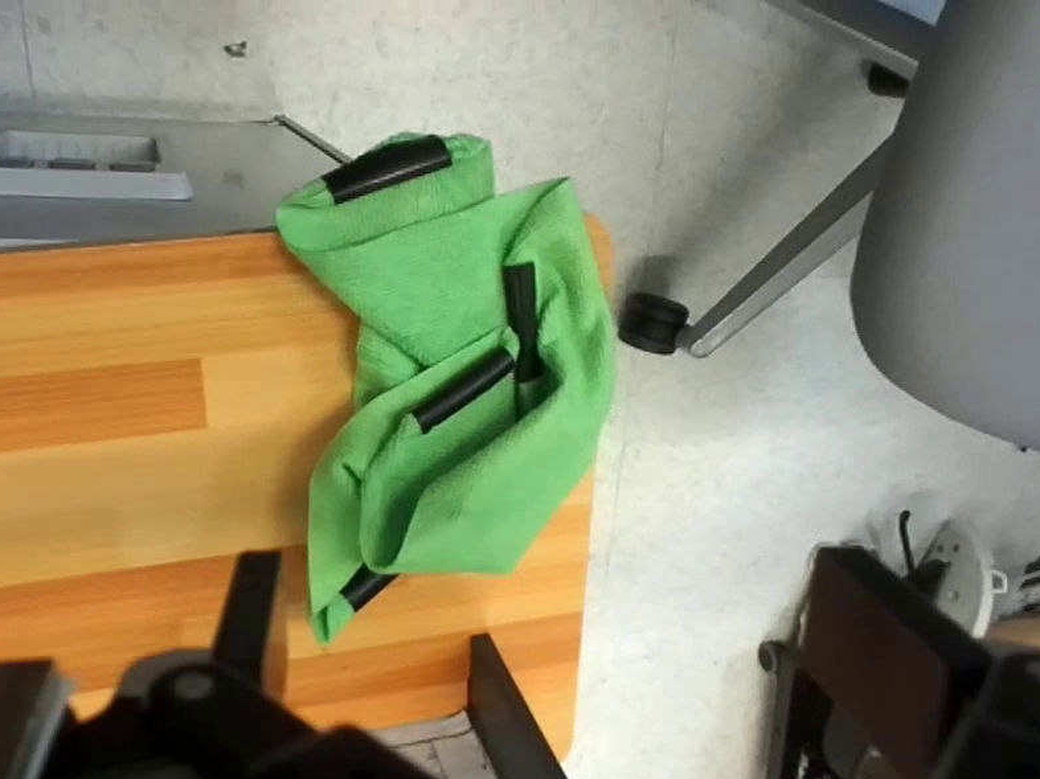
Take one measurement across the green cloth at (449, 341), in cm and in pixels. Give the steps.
Physical size ≈ 16.2 cm
Edges: (435, 172), (469, 571)
Size in the image = √((469 - 435)² + (571 - 172)²) = 400 px
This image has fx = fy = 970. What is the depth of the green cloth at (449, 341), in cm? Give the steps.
Depth = focal length × physical size / size in the image = 970 × 16.2 / 400 = 39.3 cm
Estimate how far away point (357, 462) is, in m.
0.398
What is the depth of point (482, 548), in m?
0.401
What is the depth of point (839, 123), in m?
1.035
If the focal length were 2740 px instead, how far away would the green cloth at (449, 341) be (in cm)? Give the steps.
Depth = focal length × physical size / size in the image = 2740 × 16.2 / 400 = 111.0 cm
